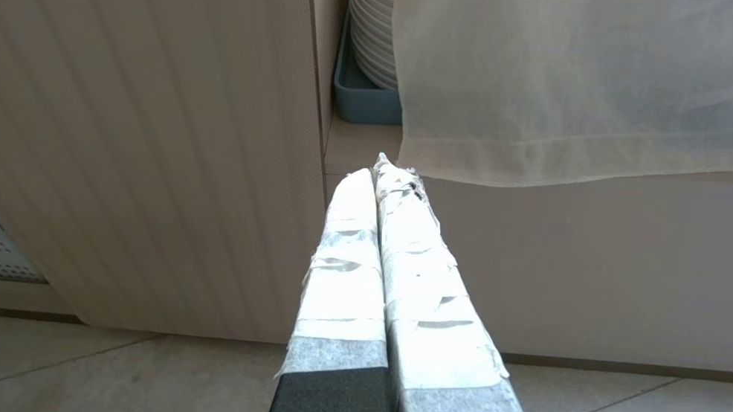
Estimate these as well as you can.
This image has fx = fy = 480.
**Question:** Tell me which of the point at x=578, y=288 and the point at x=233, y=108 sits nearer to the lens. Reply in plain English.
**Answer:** The point at x=233, y=108, it seems.

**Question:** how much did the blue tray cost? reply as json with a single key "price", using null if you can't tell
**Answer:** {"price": null}

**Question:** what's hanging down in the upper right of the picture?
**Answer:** a sheer pale cloth

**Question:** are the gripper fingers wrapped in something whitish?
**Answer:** yes, they are

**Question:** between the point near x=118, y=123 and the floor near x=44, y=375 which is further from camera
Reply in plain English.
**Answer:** The floor, by depth.

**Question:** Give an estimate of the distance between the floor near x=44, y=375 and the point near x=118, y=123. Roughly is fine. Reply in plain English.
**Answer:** Roughly 53 cm.

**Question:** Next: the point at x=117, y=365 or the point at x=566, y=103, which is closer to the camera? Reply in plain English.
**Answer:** Looks like the point at x=566, y=103.

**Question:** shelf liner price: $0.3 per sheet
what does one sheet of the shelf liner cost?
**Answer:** one sheet of the shelf liner costs $0.3.

